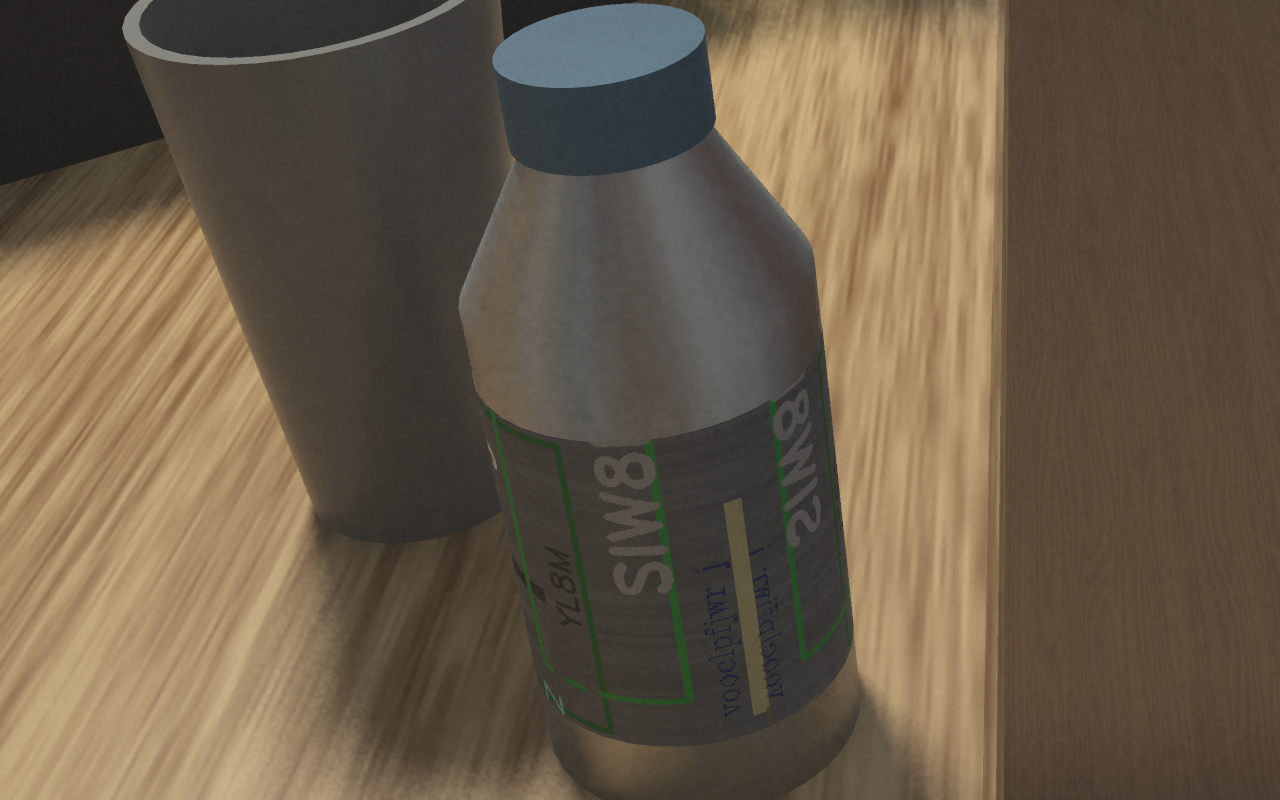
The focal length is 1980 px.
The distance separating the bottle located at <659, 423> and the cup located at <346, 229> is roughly ten centimetres.
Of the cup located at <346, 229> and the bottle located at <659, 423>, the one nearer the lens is the bottle.
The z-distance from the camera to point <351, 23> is thirty-nine centimetres.
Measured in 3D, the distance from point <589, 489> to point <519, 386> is two centimetres.
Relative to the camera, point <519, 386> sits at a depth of twenty-eight centimetres.
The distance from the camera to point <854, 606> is thirty-six centimetres.
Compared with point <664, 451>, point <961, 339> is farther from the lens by fifteen centimetres.
